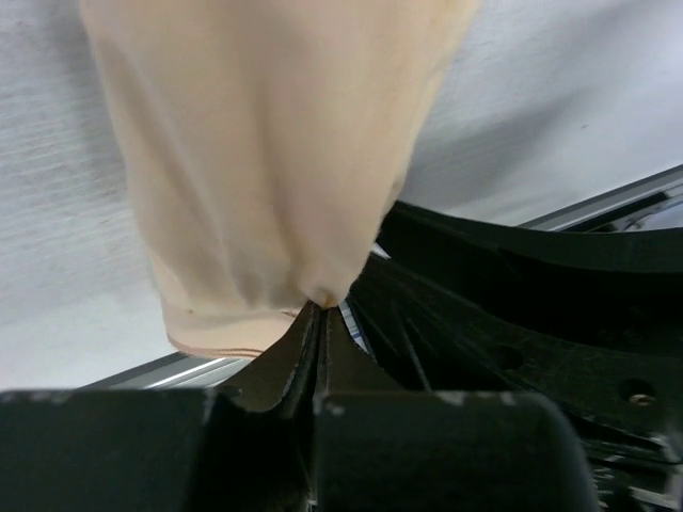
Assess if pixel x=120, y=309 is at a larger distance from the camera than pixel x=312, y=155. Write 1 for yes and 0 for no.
1
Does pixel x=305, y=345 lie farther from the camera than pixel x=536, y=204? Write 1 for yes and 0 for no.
0
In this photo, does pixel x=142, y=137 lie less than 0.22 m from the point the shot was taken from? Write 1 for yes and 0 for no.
1
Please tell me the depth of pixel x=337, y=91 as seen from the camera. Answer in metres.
0.12 m
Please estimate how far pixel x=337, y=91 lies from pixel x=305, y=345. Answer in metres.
0.07 m
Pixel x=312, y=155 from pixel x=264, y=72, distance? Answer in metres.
0.03 m
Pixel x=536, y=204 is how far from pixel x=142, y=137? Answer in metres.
0.25 m
